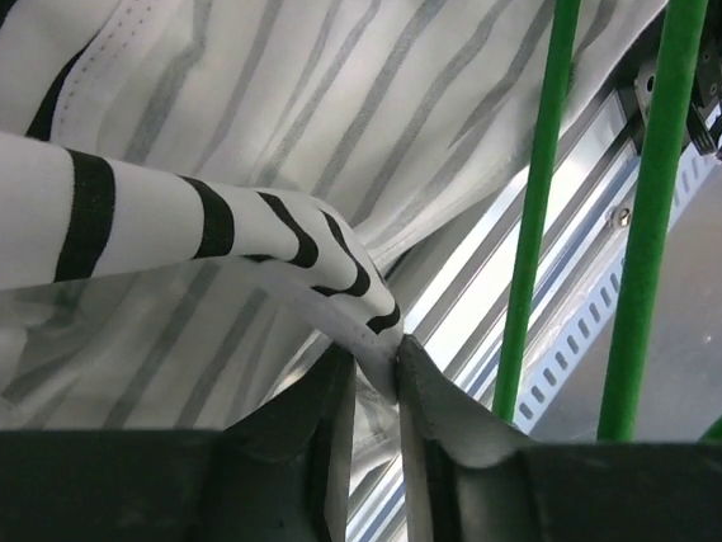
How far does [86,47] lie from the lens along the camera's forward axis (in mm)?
106

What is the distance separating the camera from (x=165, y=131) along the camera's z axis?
0.121 meters

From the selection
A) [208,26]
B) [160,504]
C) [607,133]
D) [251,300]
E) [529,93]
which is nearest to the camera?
[160,504]

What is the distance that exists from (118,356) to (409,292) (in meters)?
0.103

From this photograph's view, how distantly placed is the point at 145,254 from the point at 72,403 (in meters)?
0.081

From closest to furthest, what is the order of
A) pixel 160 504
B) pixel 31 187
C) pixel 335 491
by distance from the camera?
pixel 160 504 → pixel 31 187 → pixel 335 491

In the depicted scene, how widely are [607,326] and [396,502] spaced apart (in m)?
0.159

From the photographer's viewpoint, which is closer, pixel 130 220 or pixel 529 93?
pixel 130 220

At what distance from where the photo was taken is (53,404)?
128 mm

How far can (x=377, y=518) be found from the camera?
216 mm

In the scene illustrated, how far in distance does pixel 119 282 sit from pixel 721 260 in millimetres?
392

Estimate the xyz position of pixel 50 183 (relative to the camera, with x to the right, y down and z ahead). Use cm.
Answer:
(-3.9, -1.1, 6.3)

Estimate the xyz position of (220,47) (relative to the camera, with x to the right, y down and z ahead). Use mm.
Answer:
(-35, -55, 123)

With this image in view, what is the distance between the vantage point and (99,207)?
6.7 centimetres

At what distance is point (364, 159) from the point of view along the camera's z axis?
154 millimetres

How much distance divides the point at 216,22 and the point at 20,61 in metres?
0.043

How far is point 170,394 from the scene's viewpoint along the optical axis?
0.145 metres

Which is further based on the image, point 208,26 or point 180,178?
point 208,26

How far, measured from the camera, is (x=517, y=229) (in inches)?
8.49

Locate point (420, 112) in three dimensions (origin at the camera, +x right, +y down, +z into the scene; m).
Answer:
(0.019, -0.051, 0.161)

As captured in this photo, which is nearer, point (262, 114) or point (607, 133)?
point (262, 114)

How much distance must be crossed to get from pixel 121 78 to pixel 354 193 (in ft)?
0.228

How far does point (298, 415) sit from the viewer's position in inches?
3.37
